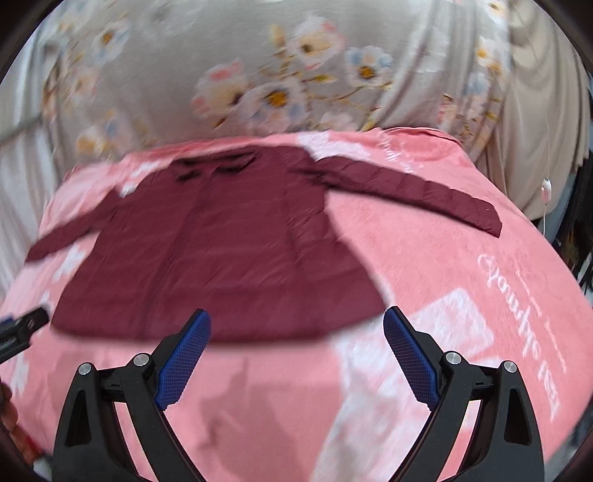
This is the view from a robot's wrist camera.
* **the spot at (x=376, y=408) ↔ the pink blanket at (x=426, y=267) distance:** 204 millimetres
* **camera depth of the pink blanket at (x=426, y=267):** 288 millimetres
* **camera-to-spot at (x=253, y=275) distance:** 263 millimetres
* **range to the spot at (x=387, y=359):** 201 millimetres
* **farther one between the spot at (x=310, y=158) and the spot at (x=376, y=408):** The spot at (x=310, y=158)
